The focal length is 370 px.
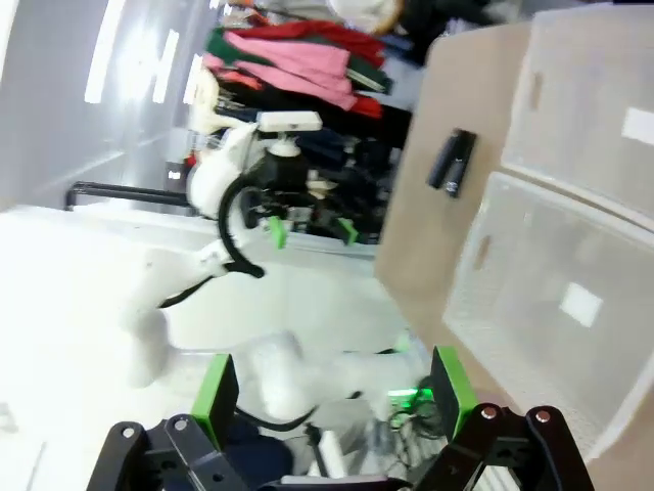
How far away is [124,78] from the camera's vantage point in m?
2.986

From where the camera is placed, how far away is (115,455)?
76 millimetres

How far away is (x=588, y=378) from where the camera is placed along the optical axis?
317 millimetres

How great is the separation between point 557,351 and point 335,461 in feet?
3.086

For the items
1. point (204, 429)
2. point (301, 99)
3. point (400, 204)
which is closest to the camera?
point (204, 429)

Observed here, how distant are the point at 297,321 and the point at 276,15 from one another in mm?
2075

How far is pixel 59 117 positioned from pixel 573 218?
2831mm

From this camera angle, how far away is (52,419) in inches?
70.65

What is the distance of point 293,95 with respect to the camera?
1633 millimetres

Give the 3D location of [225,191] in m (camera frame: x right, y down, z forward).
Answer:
(-0.148, -0.085, 0.516)

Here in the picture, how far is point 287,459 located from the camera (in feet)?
5.413

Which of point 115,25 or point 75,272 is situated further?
point 115,25

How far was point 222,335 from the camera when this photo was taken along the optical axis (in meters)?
1.859

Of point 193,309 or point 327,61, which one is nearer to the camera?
point 327,61

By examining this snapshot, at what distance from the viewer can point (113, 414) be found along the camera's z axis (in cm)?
185.5

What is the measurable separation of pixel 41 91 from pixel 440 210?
2393 mm

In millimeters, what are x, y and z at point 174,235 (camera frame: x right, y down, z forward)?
(-798, -78, 1809)

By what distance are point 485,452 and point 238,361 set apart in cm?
75.6

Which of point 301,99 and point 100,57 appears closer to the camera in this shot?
point 301,99

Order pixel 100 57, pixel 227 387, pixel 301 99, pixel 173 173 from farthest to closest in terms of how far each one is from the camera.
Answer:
pixel 173 173 → pixel 100 57 → pixel 301 99 → pixel 227 387

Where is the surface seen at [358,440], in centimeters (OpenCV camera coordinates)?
(16.8, 108.2, 193.8)

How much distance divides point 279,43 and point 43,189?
1837 millimetres

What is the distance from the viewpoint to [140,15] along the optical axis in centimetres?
285.9
